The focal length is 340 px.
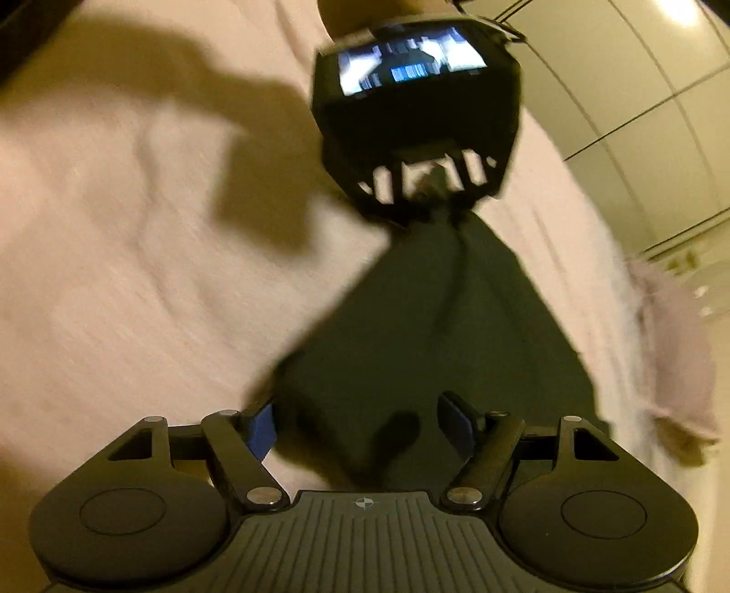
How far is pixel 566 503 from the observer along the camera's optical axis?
0.154 feet

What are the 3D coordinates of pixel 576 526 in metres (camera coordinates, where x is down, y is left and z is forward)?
(0.038, -0.038, 0.040)

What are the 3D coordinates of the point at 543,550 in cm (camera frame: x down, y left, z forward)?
(3.9, -3.0, 3.7)

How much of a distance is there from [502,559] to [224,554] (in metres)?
0.044

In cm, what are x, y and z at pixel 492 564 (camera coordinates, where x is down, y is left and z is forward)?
(3.9, -2.1, 3.8)

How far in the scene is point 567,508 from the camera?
45 mm

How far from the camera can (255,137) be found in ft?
0.688

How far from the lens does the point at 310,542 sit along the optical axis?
0.147ft

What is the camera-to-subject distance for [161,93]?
0.571 ft

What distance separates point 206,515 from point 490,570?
0.048 meters

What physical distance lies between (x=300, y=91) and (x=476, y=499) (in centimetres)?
32.0

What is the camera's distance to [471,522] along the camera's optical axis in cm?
4.8

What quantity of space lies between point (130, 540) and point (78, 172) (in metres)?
0.185

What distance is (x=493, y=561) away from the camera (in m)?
0.038

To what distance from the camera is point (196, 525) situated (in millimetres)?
45

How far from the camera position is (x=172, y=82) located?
18.2 cm

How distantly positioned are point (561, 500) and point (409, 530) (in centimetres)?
3.0

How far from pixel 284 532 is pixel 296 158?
9.23 inches
